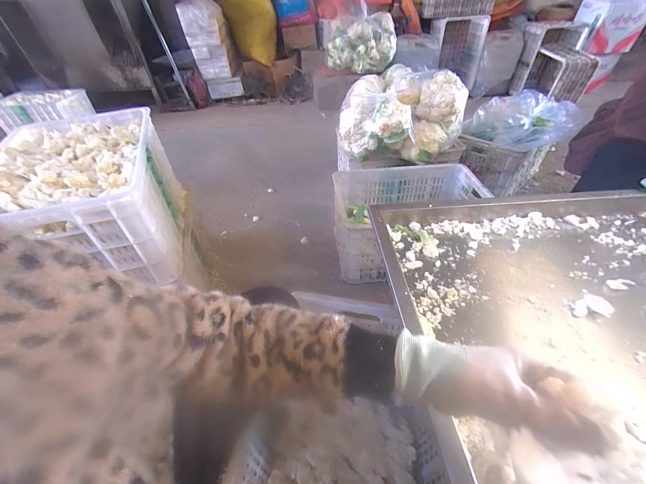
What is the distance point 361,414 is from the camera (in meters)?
0.688

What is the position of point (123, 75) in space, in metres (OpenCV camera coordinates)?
(-1.218, -1.012, 1.758)

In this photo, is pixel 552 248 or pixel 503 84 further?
pixel 503 84

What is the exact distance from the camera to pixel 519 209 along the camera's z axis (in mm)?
643

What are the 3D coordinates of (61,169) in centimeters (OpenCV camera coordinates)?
(-56.2, -15.5, 62.0)

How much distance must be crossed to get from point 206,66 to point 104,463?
2182 millimetres

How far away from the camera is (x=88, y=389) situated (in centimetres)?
14.5

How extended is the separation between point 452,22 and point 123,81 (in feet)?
6.765

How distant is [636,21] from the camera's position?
5.344 ft

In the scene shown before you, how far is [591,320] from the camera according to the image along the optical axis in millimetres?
466

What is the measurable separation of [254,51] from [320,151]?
0.802 m

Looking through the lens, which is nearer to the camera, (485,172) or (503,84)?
(485,172)

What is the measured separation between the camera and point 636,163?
0.805 meters

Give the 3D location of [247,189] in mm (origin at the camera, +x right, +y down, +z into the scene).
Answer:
(-382, -263, 1454)

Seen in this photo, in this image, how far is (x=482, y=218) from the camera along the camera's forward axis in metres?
0.649

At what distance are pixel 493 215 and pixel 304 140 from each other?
1.455 meters

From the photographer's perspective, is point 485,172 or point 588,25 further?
point 588,25

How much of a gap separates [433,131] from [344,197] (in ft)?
1.323

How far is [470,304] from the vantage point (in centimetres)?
50.0

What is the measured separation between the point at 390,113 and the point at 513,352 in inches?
36.82

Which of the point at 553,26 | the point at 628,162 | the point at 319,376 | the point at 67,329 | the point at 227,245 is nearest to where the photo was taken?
the point at 67,329

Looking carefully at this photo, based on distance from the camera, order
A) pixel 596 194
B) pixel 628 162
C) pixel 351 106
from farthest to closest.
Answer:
1. pixel 351 106
2. pixel 628 162
3. pixel 596 194

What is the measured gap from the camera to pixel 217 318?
284mm
